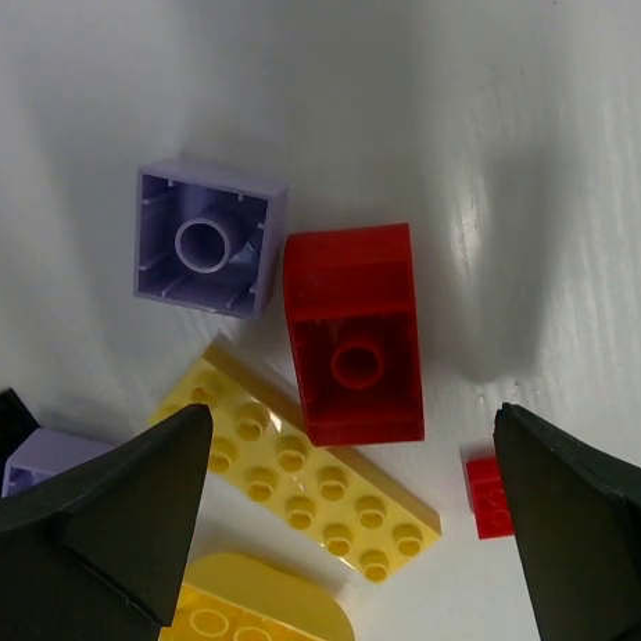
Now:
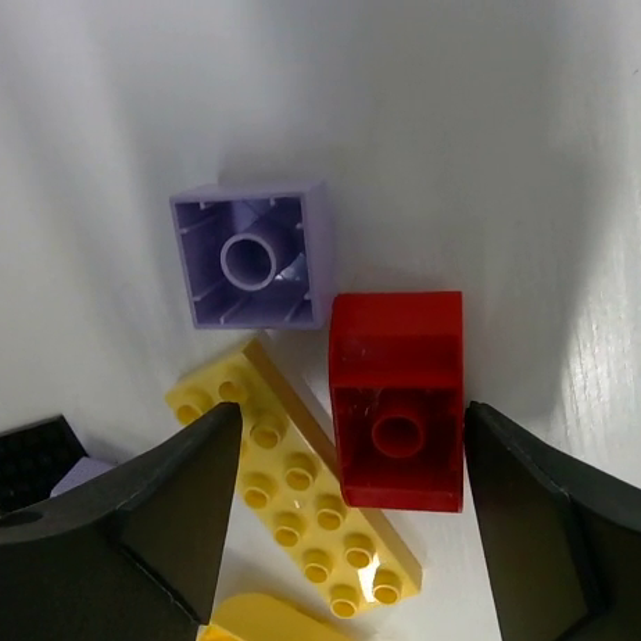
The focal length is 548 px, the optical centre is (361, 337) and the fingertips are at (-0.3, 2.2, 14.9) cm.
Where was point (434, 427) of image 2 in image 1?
[391, 354]
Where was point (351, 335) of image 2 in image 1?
[304, 271]
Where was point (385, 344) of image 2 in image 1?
[337, 276]
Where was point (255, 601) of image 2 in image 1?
[225, 560]
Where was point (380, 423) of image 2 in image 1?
[339, 355]
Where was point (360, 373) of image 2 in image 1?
[315, 307]
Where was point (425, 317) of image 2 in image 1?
[373, 247]
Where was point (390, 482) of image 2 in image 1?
[354, 415]
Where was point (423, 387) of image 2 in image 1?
[378, 314]
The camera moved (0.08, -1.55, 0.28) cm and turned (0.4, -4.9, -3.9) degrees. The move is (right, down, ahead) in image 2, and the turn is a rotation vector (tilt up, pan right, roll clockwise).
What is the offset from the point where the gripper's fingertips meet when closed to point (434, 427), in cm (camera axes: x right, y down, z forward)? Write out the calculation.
Same point in image 1: (391, 354)
Lens distortion: small
With the camera's turn undone = (391, 354) rotated by (-0.4, 4.9, 3.9) degrees = (437, 362)
Parallax in y = 362 - 427 = -65 px
Pixels from centre = 362 - 337 = 25 px
Depth = (focal length * move down - pixels from centre * move ahead) / parallax = (548 * (-1.55) - 25 * 0.28) / (-65) = (-849.4 - 7) / (-65) = -856.4 / (-65) = 13.2 cm
Right of the camera = (x - centre x) * depth / focal length = (434 - 361) * 13.2 / 548 = 1.8 cm
Down from the camera = (y - centre y) * depth / focal length = (427 - 337) * 13.2 / 548 = 2.2 cm
From the fingertips = (right, down, depth) - fingertips = (1.8, 2.2, 13.2) - (-0.3, 2.2, 14.9) = (2.1, 0.0, -1.7) cm
Between the fingers? maybe
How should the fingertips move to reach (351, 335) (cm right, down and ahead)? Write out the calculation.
Same point in image 1: (304, 271)
Lens distortion: small
With the camera's turn undone = (304, 271) rotated by (-0.4, 4.9, 3.9) degrees = (356, 273)
Parallax in y = 273 - 335 = -62 px
Pixels from centre = 273 - 337 = -64 px
Depth = (focal length * move down - pixels from centre * move ahead) / parallax = (548 * (-1.55) - (-64) * 0.28) / (-62) = (-849.4 - (-17.92)) / (-62) = -831.48 / (-62) = 13.4 cm
Right of the camera = (x - centre x) * depth / focal length = (351 - 361) * 13.4 / 548 = -0.2 cm
Down from the camera = (y - centre y) * depth / focal length = (335 - 337) * 13.4 / 548 = 0.0 cm
From the fingertips = (right, down, depth) - fingertips = (-0.2, 0.0, 13.4) - (-0.3, 2.2, 14.9) = (0.1, -2.2, -1.5) cm
Between the fingers? no
